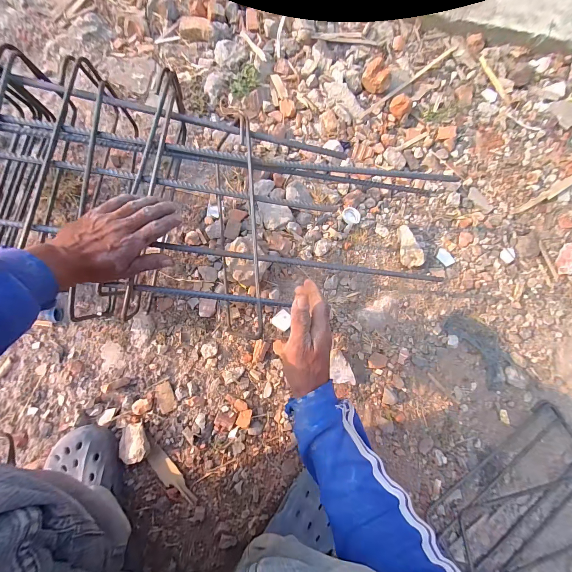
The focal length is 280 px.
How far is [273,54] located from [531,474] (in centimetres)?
105.7

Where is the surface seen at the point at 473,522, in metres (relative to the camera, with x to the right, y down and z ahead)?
(0.343, 0.432, 0.504)

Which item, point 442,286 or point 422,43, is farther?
point 422,43

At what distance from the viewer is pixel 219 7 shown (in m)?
0.653

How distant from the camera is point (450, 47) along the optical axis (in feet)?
2.272

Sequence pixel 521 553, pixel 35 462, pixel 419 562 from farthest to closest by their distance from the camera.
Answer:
pixel 521 553 > pixel 35 462 > pixel 419 562

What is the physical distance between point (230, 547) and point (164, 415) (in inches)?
9.12

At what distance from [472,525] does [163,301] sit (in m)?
0.703

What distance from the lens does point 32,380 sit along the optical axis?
480mm

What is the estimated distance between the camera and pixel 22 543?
0.165 metres

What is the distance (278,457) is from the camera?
490 mm

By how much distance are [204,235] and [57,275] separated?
28.6 cm

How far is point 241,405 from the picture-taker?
19.86 inches

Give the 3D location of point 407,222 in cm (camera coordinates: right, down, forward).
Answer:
(27.7, -14.6, 62.8)

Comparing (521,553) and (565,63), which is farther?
(565,63)

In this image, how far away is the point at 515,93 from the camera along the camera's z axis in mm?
691

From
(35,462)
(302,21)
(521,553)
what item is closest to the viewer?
(35,462)

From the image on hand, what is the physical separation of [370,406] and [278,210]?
43.9 cm

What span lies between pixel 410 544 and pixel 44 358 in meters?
0.600

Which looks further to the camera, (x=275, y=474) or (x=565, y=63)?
(x=565, y=63)

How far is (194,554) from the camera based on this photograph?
441mm

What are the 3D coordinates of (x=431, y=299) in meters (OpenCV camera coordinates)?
(0.317, 0.029, 0.600)

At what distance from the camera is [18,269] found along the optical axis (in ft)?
0.879
